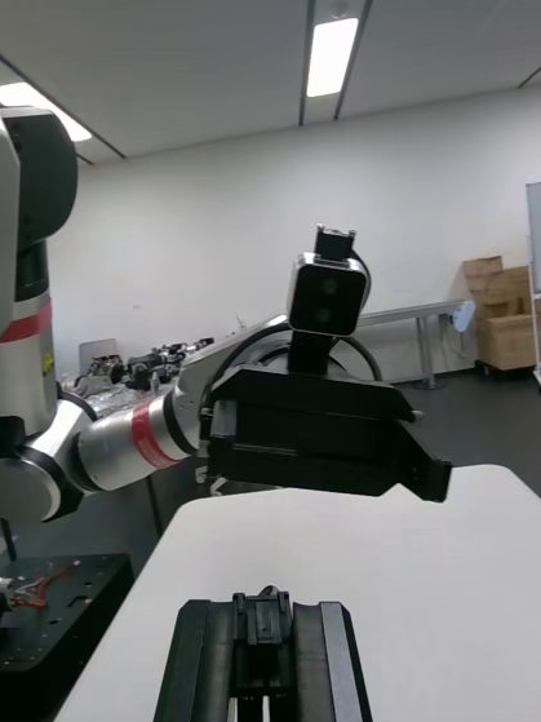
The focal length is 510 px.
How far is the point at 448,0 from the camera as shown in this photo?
3.603 m

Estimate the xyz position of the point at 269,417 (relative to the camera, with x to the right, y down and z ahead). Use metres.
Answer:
(-0.001, 0.032, 0.284)

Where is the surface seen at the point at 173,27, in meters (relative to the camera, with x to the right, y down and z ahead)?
(-0.675, -2.325, 3.549)

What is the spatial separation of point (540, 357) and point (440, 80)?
2833mm

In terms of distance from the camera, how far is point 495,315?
513.4 cm

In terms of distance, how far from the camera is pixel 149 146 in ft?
18.593

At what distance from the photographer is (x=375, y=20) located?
374.5 cm

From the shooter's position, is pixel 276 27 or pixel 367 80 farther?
pixel 367 80

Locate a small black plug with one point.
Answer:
(264, 619)

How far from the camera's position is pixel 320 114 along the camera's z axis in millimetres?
5327

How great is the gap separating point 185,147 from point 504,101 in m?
3.413

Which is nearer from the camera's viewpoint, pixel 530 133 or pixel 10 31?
pixel 10 31

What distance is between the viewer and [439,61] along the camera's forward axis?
14.828 feet

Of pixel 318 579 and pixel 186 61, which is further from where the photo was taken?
pixel 186 61

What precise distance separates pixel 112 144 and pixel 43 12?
227.8 centimetres

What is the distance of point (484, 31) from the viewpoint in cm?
409.0

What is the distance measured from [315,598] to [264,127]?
556.6cm

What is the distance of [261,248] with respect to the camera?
562.9 centimetres
